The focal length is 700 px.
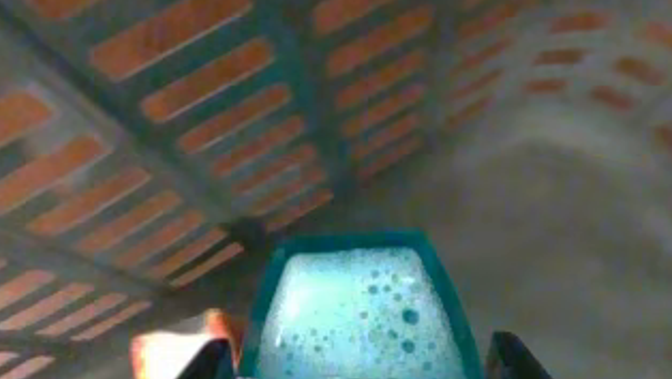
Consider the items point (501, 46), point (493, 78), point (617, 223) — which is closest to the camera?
point (501, 46)

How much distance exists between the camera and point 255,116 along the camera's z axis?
15.6cm

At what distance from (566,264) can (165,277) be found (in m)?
0.14

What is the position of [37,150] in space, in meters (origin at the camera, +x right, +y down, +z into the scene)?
(-0.051, -0.007, 0.122)

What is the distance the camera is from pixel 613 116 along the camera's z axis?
0.806 feet

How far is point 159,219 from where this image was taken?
18.3cm

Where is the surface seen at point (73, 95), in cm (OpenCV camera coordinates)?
(-4.2, -1.5, 11.1)

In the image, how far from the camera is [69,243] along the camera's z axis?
0.17 m

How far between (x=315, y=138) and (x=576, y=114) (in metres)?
0.12

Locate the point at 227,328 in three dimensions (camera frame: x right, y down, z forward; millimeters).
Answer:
(-28, 36, 189)

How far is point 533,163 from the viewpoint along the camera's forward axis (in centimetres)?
26.1

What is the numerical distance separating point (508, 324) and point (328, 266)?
167 mm

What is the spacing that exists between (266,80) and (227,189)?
5.3cm

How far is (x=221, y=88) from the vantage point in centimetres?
13.6

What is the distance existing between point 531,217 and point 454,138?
0.135ft

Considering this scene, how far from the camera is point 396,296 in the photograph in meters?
0.10

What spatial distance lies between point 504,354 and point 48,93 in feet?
0.25

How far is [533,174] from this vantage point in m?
0.26

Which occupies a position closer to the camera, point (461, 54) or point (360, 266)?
point (360, 266)

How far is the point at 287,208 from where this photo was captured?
234mm

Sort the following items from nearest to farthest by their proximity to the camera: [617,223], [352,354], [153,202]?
[352,354]
[153,202]
[617,223]

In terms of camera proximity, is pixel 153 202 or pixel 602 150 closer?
pixel 153 202

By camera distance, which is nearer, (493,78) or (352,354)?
(352,354)
